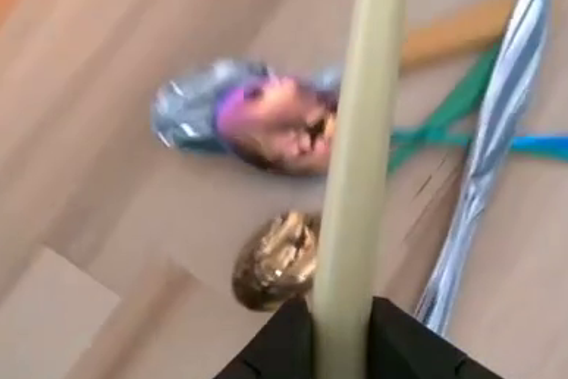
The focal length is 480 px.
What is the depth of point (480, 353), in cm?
21.4
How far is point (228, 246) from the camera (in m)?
0.211
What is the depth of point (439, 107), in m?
0.219
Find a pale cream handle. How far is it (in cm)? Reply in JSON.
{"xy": [357, 147], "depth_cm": 9.0}
